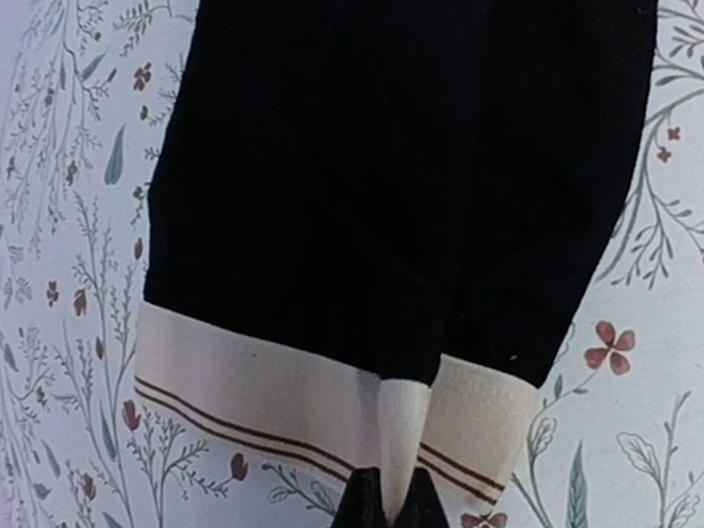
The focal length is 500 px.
distance from camera to the surface at <340, 403>: 14.7 cm
camera depth of the surface at <632, 478>: 11.2 cm
range to the surface at <522, 451>: 12.9 cm
depth reading for the surface at <28, 302>: 29.7 cm
depth reading for the surface at <265, 130>: 16.8 cm
farther object (the surface at <471, 490> | the surface at <179, 512>): the surface at <179, 512>
distance between the surface at <632, 478> and the surface at <471, 490>: 4.4 cm
